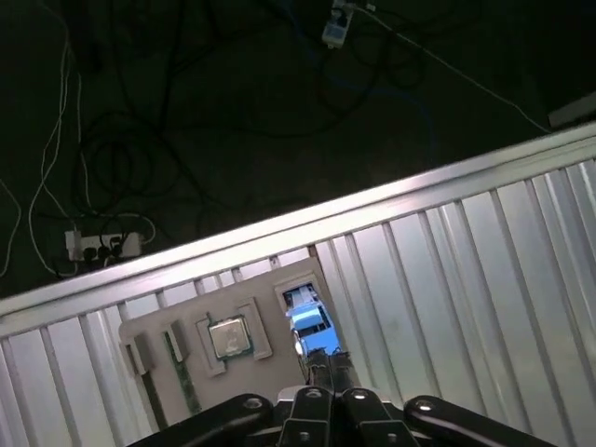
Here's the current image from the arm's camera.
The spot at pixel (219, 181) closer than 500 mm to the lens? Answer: No
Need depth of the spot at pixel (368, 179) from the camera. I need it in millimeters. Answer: Around 1208 mm.
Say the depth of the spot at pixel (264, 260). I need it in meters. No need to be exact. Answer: I'd say 0.37 m.
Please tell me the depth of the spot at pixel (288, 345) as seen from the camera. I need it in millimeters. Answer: I'd say 360 mm.
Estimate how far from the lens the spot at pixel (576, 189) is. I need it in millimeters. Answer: 384 mm from the camera.
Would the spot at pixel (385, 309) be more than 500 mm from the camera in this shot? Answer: No
